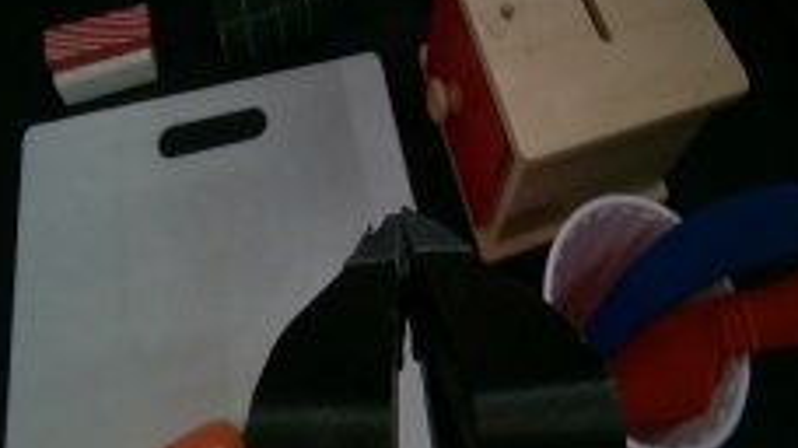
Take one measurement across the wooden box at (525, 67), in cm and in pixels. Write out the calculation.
Physical span ≈ 17.8 cm
Edge pixels: (427, 103), (703, 3)
Span in pixels = √((703 − 427)² + (103 − 3)²) = 294 px
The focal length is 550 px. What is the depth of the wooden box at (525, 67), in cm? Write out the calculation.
Distance from the camera = focal length × physical span / span in pixels = 550 × 17.8 / 294 = 33.3 cm
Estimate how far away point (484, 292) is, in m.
0.097
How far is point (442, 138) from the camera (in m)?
0.429
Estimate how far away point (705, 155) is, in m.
0.452
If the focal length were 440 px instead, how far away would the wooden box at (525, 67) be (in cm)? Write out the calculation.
Distance from the camera = focal length × physical span / span in pixels = 440 × 17.8 / 294 = 26.6 cm
